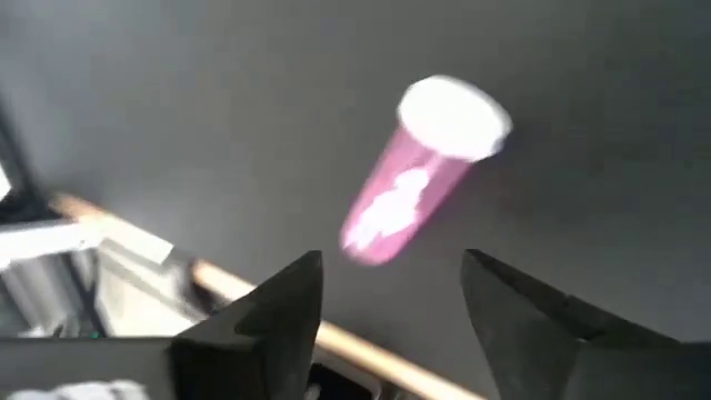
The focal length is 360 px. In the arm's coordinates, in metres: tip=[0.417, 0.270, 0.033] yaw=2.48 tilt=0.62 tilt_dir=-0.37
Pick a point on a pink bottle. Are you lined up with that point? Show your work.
Pink bottle: at (452, 129)
Spot straight below the gripper: (423, 228)
Gap right in the picture ≈ 0.008 m
Gap up in the picture ≈ 0.039 m
Picture right, in the arm's axes = (cos(yaw), sin(yaw)) = (cos(2.48), sin(2.48)) = (-0.789, 0.614)
Picture up, in the arm's axes = (-sin(yaw), cos(yaw)) = (-0.614, -0.789)
Move = gap right * picture right + gap up * picture up = 0.008 * (-0.789, 0.614) + 0.039 * (-0.614, -0.789) = (-0.030, -0.026) m
Goal = tip + move = (0.417, 0.270) + (-0.030, -0.026) = (0.387, 0.244) m
Distance to move = sqrt((-0.030)^2 + (-0.026)^2) = 0.040 m
Lined up (within 0.02 m)? 0.040 >= 0.02, so no
